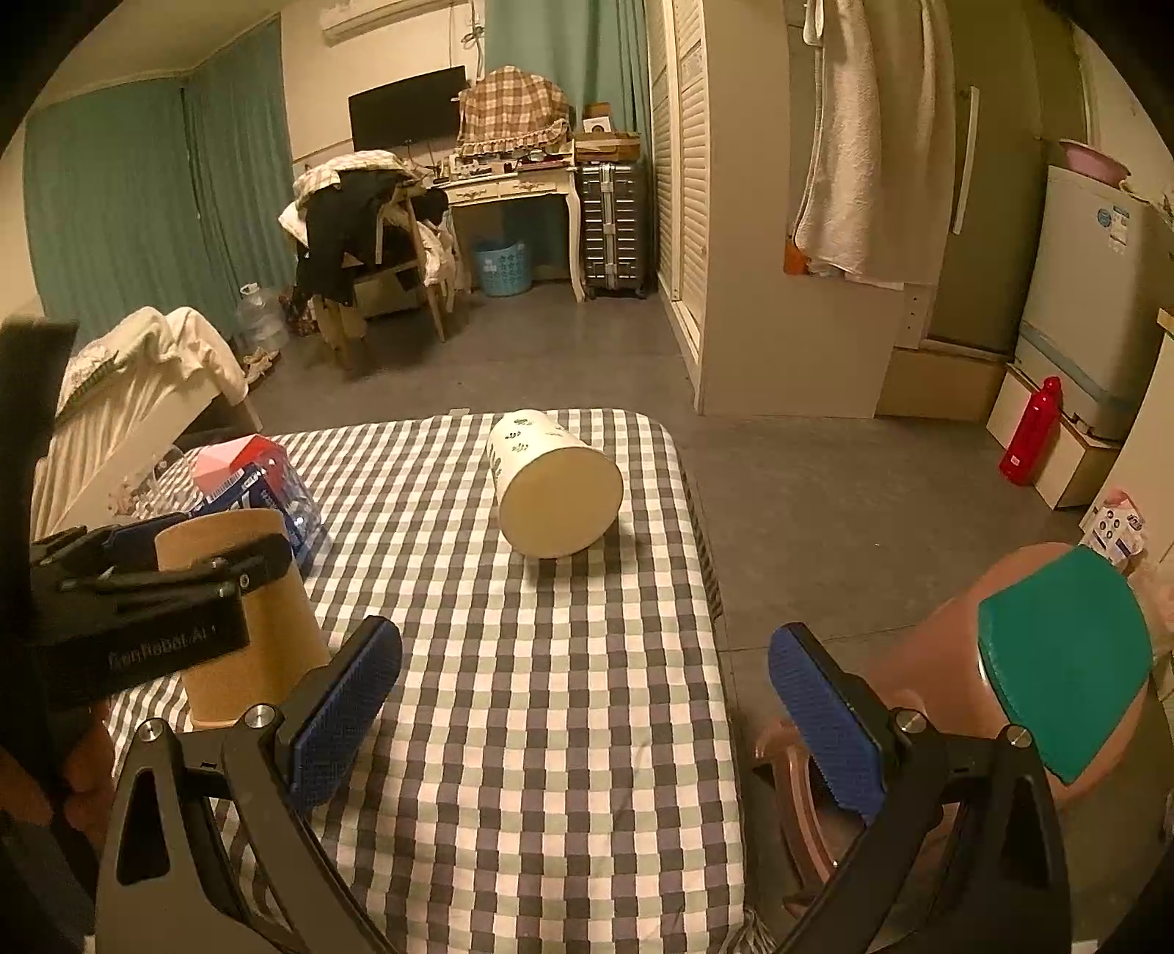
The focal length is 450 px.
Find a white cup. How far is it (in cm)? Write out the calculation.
Position in the image: (560, 492)
Opposite edges: (495, 490), (618, 471)
Size in pixels = sqrt((618 - 495)^2 + (490 - 471)^2) = 124 px
Physical size ≈ 6.9 cm
Depth = focal length * physical size / size in pixels = 450 * 6.9 / 124 = 25.0 cm
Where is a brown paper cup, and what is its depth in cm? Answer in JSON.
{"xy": [287, 643], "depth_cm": 15.6}
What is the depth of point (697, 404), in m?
1.34
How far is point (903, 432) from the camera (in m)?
1.24
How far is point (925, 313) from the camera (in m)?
1.04
